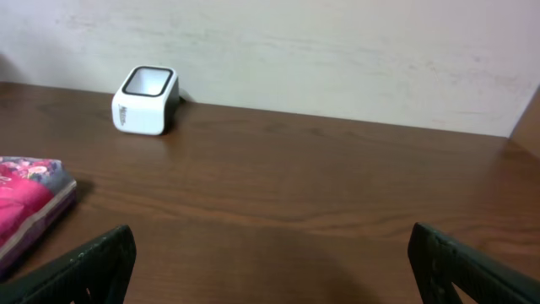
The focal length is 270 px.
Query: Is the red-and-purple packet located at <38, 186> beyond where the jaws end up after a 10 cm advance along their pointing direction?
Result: yes
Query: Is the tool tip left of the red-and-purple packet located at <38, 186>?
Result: no
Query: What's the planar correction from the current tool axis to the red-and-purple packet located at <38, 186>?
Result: left 22.6 cm / down 7.1 cm
